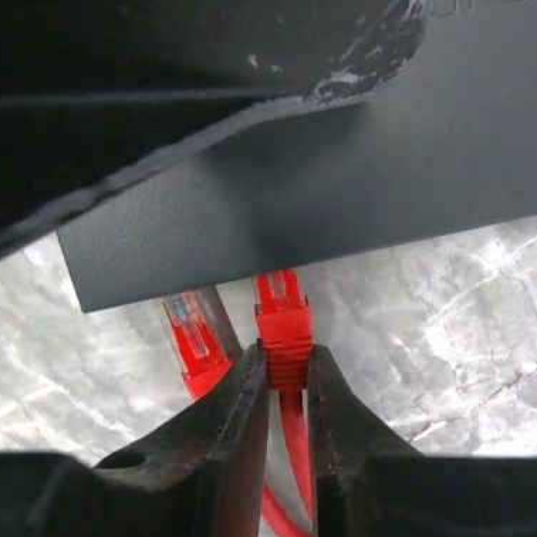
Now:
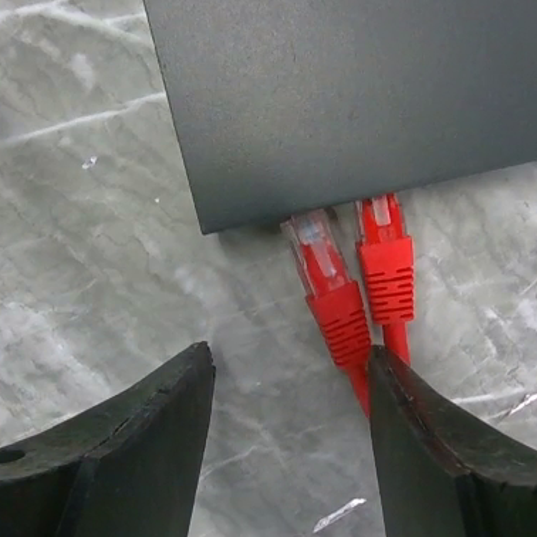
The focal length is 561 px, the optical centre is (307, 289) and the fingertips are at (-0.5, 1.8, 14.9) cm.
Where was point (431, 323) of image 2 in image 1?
[334, 347]
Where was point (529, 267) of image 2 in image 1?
[438, 295]
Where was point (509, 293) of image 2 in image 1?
[416, 320]
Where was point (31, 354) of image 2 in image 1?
out of view
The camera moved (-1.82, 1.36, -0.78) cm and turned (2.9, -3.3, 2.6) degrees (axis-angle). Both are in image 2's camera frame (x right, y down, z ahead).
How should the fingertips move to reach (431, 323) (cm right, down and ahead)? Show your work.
In image 1: (334, 347)
Lens distortion: small
Corrected for the turn = (334, 347) rotated by (-2.9, 3.3, -2.6) degrees = (370, 374)
Disparity in x = 370 − 431 = -61 px
Pixels from centre = 370 − 307 = 63 px
Depth = (focal length × move right − pixels from centre × move ahead) / disparity = (561 × (-1.82) − 63 × (-0.78)) / (-61) = (-1021.02 − (-49.14)) / (-61) = -971.88 / (-61) = 15.9 cm
Right of the camera = (x − centre x) × depth / focal length = (431 − 307) × 15.9 / 561 = 3.5 cm
Down from the camera = (y − centre y) × depth / focal length = (323 − 289) × 15.9 / 561 = 1.0 cm
From the fingertips = (right, down, depth) − fingertips = (3.5, 1.0, 15.9) − (-0.5, 1.8, 14.9) = (4.0, -0.8, 1.0) cm
Between the fingers? maybe
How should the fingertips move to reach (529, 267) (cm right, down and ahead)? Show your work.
In image 1: (438, 295)
Lens distortion: small
Corrected for the turn = (438, 295) rotated by (-2.9, 3.3, -2.6) degrees = (474, 317)
Disparity in x = 474 − 529 = -55 px
Pixels from centre = 474 − 307 = 167 px
Depth = (focal length × move right − pixels from centre × move ahead) / disparity = (561 × (-1.82) − 167 × (-0.78)) / (-55) = (-1021.02 − (-130.26)) / (-55) = -890.76 / (-55) = 16.2 cm
Right of the camera = (x − centre x) × depth / focal length = (529 − 307) × 16.2 / 561 = 6.4 cm
Down from the camera = (y − centre y) × depth / focal length = (267 − 289) × 16.2 / 561 = -0.6 cm
From the fingertips = (right, down, depth) − fingertips = (6.4, -0.6, 16.2) − (-0.5, 1.8, 14.9) = (6.9, -2.4, 1.3) cm
Between the fingers? no
